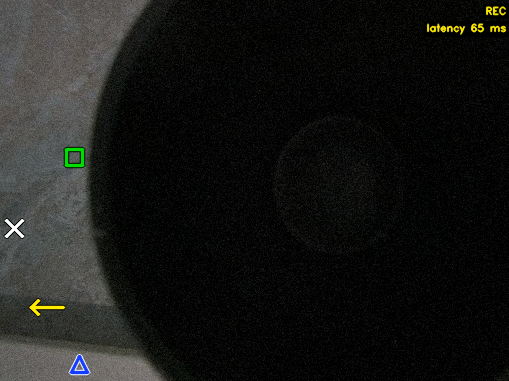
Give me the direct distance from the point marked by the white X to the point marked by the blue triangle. 6.7 cm
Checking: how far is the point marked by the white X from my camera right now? 20.3 cm
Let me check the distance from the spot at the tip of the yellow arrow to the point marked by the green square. 6.6 cm
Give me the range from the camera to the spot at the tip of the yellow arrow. 19.8 cm
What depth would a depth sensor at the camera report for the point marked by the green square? 19.9 cm
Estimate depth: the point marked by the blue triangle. 18.7 cm
